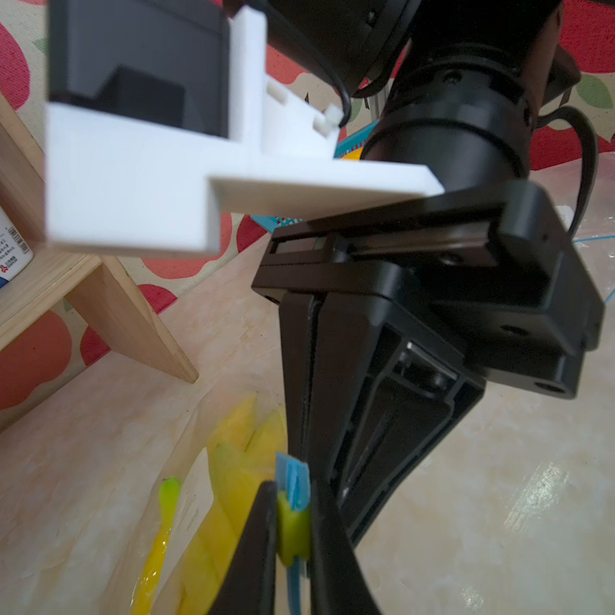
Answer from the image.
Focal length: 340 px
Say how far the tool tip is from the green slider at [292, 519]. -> 2 cm.
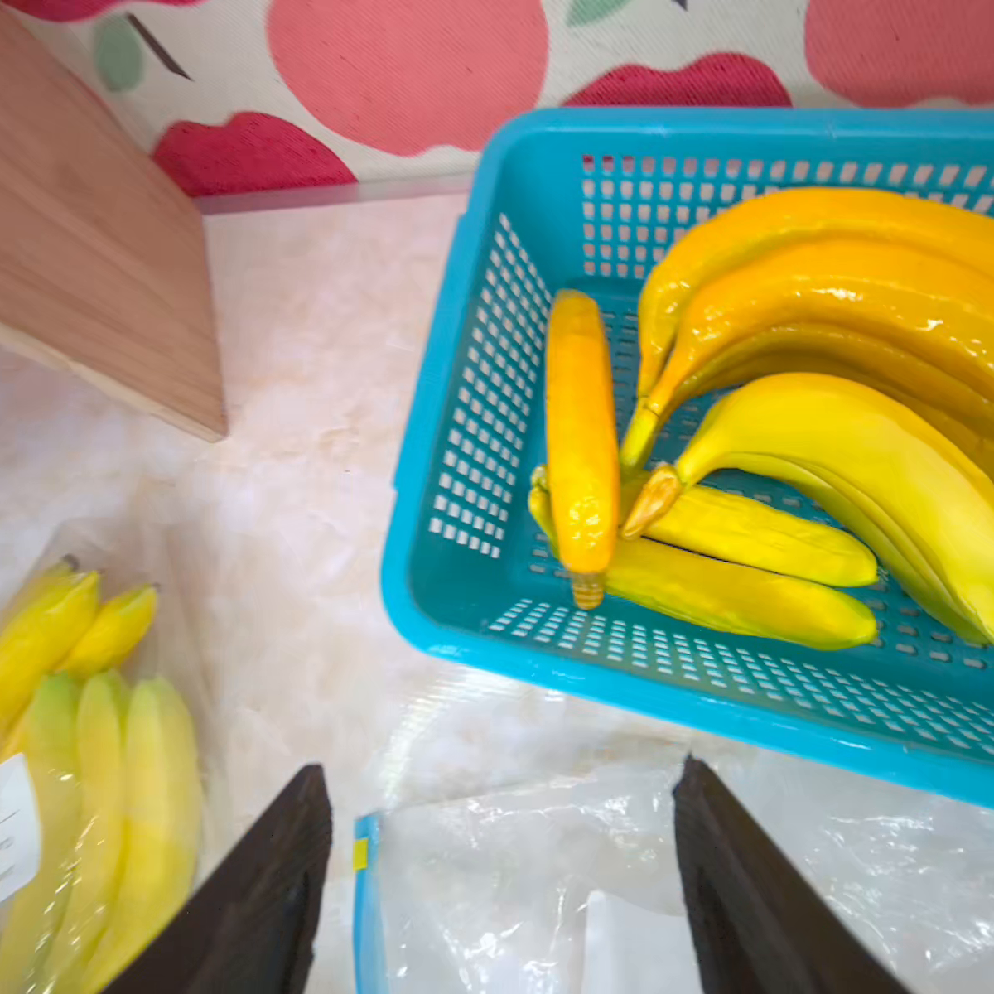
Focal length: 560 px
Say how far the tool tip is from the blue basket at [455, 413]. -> 20 cm.
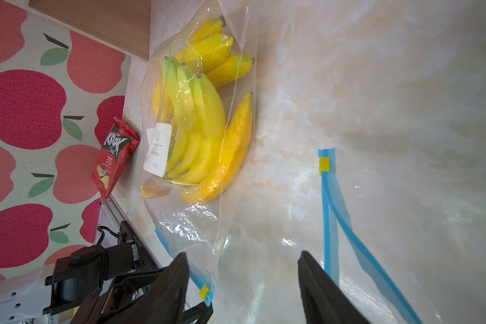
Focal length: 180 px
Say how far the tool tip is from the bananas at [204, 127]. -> 15 cm.
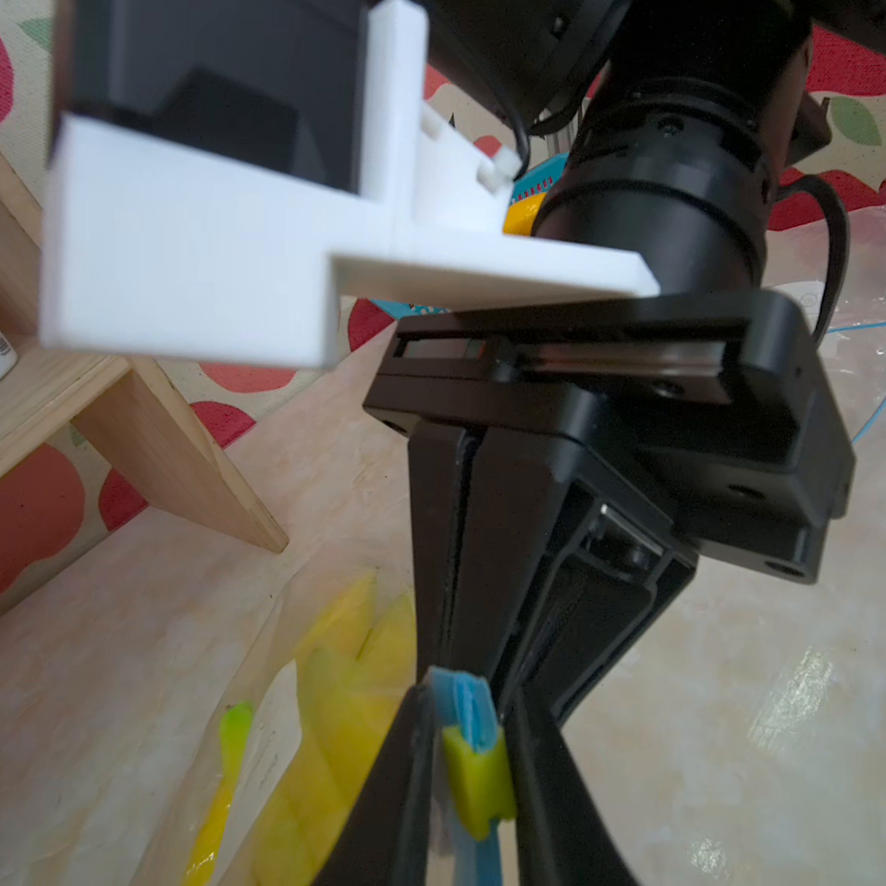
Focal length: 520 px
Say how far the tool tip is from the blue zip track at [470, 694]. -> 2 cm.
